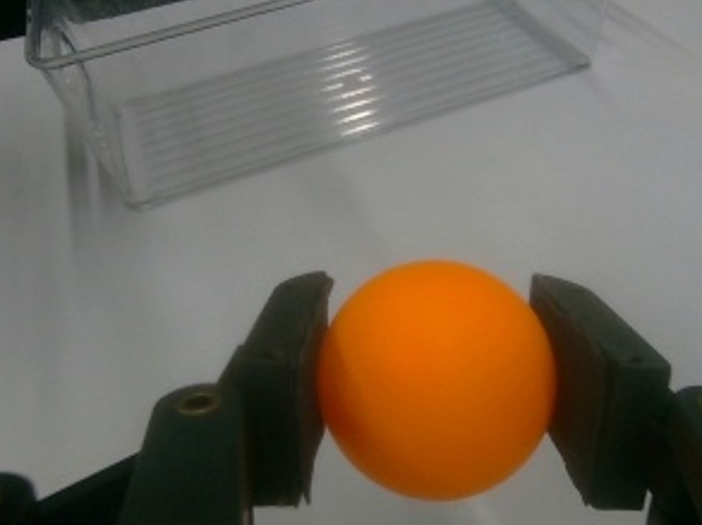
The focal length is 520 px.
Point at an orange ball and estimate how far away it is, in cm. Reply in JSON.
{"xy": [434, 367], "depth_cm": 7.5}
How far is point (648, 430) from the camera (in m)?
0.07
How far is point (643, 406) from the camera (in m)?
0.07
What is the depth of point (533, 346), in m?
0.08
